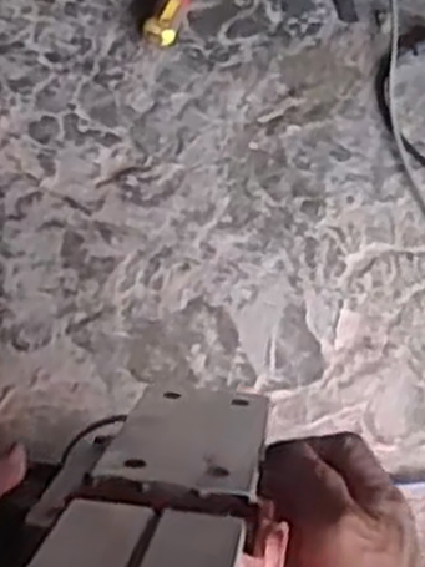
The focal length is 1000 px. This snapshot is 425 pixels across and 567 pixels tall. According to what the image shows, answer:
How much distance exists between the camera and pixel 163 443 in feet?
1.71

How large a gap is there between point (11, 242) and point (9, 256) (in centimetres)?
1.3

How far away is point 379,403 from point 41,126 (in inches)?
15.77

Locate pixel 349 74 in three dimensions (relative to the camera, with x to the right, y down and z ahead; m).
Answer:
(0.135, -0.205, 0.966)

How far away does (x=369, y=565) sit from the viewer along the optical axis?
469 mm

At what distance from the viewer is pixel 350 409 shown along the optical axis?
0.81m

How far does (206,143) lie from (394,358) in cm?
26.1

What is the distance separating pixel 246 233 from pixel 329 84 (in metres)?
0.19

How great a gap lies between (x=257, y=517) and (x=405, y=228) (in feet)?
1.57

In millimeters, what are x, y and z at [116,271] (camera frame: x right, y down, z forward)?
(-81, -12, 861)

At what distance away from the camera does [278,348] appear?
83.4cm

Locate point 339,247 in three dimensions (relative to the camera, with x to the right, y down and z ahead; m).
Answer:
(0.111, -0.032, 0.879)

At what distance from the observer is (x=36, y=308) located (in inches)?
33.08

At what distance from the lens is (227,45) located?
0.99 meters

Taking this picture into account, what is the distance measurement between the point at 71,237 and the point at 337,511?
460 millimetres

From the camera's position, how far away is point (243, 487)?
483 millimetres

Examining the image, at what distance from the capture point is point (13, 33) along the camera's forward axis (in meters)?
1.00

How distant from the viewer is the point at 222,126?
3.071 ft
